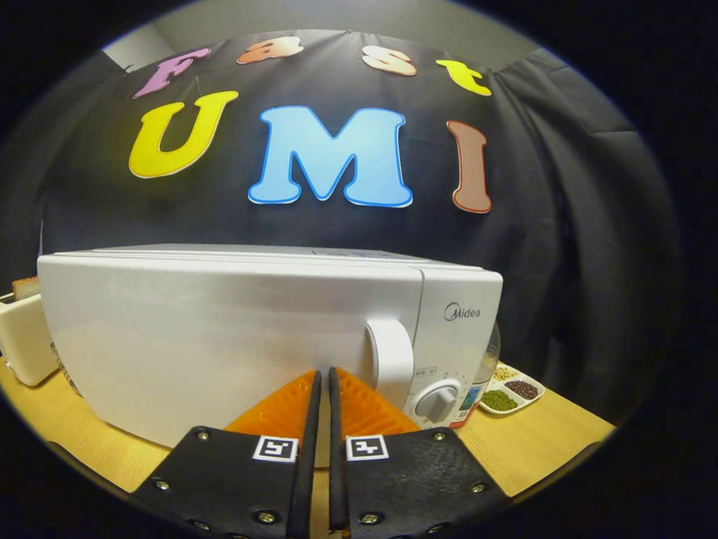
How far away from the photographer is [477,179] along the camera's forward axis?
54.4cm

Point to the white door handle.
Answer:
[390,363]

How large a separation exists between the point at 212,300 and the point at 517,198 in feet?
2.516

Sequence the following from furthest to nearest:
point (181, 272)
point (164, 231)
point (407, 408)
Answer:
point (164, 231) > point (407, 408) > point (181, 272)

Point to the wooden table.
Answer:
(529, 442)

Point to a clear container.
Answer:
(489, 359)

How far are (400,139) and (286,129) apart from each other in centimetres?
25.6

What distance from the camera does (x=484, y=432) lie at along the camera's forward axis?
0.228m

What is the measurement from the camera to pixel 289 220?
45.8cm

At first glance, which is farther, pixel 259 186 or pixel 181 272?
pixel 259 186

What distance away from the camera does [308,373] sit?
0.129m

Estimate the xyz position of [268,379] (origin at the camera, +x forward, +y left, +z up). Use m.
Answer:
(0.126, 0.053, -0.076)

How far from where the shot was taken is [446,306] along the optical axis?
14.8 cm

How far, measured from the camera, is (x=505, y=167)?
0.566 m

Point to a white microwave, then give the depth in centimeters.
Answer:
[229, 337], 11.9 centimeters

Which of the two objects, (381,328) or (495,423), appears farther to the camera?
(495,423)

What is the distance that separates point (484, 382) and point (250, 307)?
0.785ft

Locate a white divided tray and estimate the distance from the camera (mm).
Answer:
[510, 389], 307 mm

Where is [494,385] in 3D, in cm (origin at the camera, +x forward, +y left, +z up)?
(33.0, -24.4, -22.2)

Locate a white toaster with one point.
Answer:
[20,337]

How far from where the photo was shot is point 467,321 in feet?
0.503

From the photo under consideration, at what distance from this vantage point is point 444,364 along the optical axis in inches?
6.06

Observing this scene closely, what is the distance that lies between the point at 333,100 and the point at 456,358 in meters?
0.628
